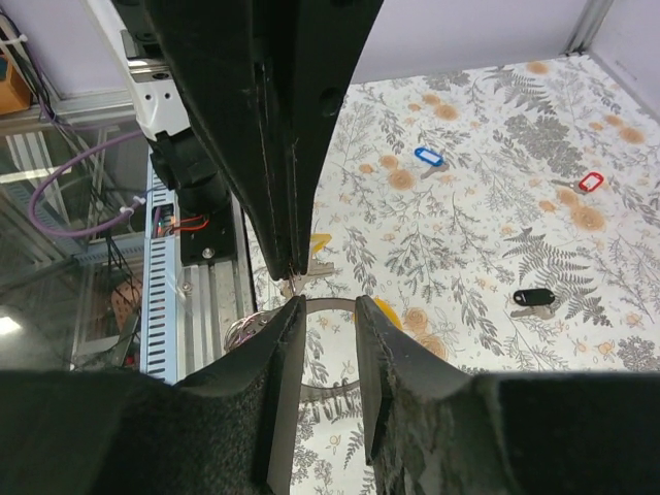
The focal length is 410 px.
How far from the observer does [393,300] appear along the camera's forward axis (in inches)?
19.14

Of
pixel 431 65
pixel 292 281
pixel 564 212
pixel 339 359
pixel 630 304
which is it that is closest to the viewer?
pixel 292 281

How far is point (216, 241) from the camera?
0.522 metres

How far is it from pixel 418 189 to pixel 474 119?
7.70 inches

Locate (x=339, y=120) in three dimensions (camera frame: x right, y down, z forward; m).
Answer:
(0.010, -0.219, 0.669)

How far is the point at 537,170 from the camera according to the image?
23.96 inches

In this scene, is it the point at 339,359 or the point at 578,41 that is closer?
the point at 339,359

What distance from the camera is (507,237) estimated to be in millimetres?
539

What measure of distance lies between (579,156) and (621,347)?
0.315 m

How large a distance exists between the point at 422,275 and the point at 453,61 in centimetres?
53.0

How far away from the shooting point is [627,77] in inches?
29.37

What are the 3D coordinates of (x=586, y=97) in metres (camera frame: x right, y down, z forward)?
(0.450, -0.276, 0.710)

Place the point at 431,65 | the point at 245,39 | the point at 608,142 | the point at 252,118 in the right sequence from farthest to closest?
the point at 431,65 > the point at 608,142 > the point at 252,118 > the point at 245,39

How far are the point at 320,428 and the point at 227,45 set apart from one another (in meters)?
0.389

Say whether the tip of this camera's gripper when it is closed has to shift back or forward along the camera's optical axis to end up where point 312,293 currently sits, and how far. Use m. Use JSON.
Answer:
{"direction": "forward", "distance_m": 0.342}

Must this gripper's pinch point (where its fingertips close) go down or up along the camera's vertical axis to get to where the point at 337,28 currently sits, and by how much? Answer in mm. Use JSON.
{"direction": "up", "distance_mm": 71}

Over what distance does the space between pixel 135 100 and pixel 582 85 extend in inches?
29.41

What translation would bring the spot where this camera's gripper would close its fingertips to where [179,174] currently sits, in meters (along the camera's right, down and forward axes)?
(-0.169, -0.104, 0.295)

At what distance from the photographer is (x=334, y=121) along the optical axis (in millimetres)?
121

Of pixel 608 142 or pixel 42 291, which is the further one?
pixel 608 142

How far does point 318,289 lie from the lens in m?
0.495

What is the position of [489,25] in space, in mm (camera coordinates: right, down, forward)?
(298, -434, 763)

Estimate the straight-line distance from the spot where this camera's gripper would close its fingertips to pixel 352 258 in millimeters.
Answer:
370

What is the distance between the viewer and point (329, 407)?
0.418 m

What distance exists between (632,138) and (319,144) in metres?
0.736

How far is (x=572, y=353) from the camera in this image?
45.1 cm

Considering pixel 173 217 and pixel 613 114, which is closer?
pixel 173 217
